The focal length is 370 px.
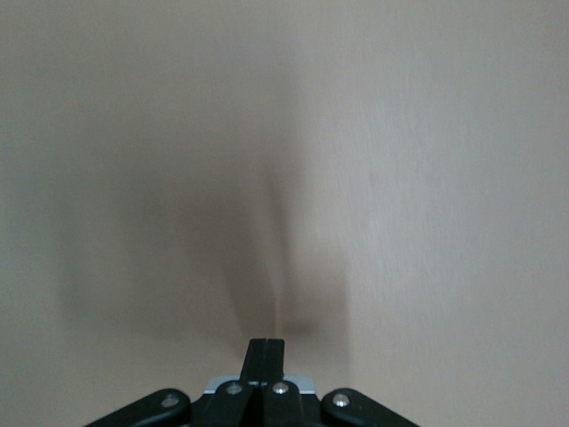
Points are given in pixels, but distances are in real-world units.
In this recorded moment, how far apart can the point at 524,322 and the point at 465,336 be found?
26 mm

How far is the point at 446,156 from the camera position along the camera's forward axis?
147 mm

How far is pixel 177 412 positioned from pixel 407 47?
0.493 ft

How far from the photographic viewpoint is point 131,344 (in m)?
0.162

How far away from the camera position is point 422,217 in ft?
0.493

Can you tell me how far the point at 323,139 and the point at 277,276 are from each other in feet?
0.198

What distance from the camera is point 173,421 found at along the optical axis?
0.340ft

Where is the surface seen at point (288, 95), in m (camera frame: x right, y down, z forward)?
(0.002, -0.047, 0.146)

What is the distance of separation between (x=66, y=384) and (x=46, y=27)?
6.03 inches

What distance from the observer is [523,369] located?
15.7cm

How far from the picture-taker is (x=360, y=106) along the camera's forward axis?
14.5cm

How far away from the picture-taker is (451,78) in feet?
0.468

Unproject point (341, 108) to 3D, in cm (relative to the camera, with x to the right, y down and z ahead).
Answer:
(2.3, -4.1, 14.6)

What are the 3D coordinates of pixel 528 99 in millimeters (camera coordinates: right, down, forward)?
(96, -45, 143)

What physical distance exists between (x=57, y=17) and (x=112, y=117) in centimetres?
4.2

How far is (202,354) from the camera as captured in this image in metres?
0.161

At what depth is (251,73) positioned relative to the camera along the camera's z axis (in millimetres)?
145

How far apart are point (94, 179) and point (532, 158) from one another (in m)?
0.180
